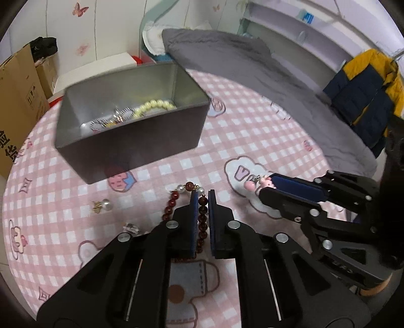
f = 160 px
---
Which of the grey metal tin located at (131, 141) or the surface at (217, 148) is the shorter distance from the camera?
The grey metal tin located at (131, 141)
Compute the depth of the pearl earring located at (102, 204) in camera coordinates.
12.2 cm
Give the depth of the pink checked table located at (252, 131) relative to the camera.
22.4 cm
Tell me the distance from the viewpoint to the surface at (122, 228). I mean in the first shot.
11.8 cm
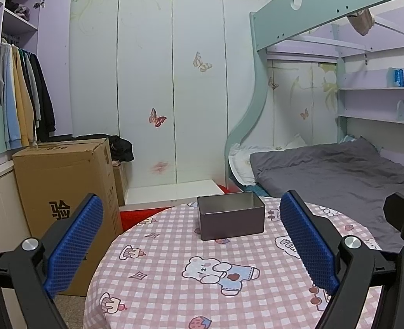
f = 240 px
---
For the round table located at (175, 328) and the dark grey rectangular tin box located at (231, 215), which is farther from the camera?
The dark grey rectangular tin box
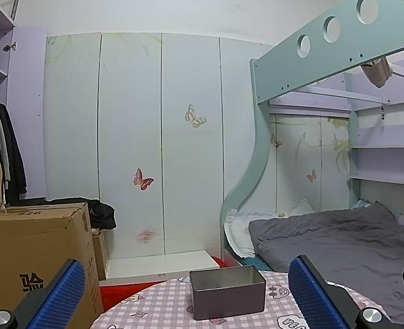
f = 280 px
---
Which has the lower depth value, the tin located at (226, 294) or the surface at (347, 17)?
The tin located at (226, 294)
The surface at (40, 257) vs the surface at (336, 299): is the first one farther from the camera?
Yes
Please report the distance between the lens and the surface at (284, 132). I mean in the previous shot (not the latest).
187.2 cm
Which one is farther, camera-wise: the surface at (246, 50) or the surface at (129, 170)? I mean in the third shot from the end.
The surface at (246, 50)
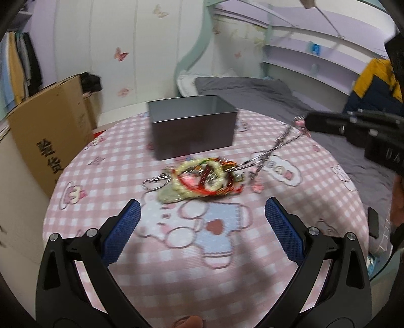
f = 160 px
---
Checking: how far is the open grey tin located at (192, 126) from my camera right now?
22.4 cm
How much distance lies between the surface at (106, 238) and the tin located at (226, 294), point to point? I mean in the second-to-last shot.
130.3 cm
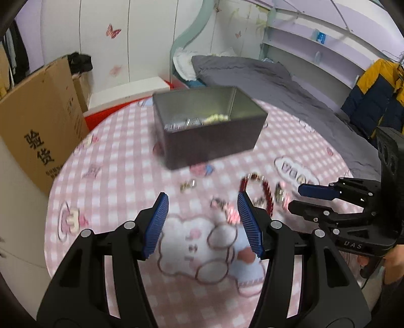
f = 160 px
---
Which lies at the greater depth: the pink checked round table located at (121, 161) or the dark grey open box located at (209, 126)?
The pink checked round table
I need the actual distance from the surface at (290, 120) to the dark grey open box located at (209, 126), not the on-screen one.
26.2 cm
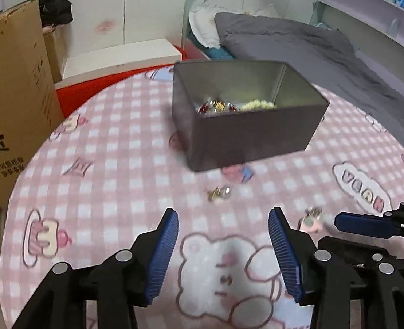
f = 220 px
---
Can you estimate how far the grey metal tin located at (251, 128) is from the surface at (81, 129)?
18.6 cm
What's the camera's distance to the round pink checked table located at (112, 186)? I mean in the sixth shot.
19.0 cm
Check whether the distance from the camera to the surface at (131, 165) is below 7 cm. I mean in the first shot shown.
No
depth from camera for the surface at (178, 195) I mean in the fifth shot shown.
17.6 cm
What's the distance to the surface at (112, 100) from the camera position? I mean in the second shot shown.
153.0 cm
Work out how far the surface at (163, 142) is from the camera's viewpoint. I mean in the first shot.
14.4 cm
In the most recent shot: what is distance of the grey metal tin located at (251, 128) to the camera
18.4 cm
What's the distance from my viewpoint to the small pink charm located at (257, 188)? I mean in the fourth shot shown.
20.5 cm
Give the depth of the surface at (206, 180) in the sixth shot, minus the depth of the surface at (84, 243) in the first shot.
10.8 cm
